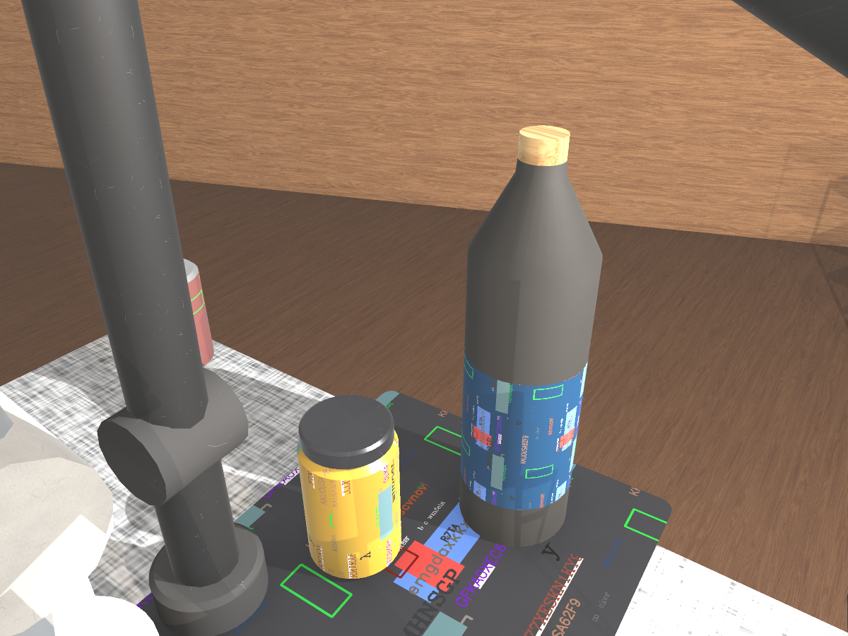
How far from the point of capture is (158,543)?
1.766 ft

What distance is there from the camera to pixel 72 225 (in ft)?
9.064

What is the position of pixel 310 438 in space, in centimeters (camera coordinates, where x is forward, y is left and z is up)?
(45.7, 7.6, -8.0)

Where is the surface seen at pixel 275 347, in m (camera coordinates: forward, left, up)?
(1.992, 0.432, -0.085)

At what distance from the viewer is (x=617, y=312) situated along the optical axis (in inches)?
84.89

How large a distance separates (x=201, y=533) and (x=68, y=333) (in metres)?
1.870

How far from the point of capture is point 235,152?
10.069ft

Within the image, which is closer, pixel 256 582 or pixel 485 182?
pixel 256 582

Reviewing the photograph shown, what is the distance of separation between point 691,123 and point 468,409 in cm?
234.4

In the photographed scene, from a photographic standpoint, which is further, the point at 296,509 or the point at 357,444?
the point at 296,509

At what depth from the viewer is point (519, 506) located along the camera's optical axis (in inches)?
20.13

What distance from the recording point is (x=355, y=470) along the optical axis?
0.454 metres

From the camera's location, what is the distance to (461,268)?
95.53 inches

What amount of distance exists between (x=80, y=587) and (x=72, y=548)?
0.056m

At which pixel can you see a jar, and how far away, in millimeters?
(350, 485), 454 millimeters

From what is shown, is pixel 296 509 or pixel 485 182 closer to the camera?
pixel 296 509

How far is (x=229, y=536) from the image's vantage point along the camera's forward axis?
18.16 inches

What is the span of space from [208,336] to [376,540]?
347 millimetres
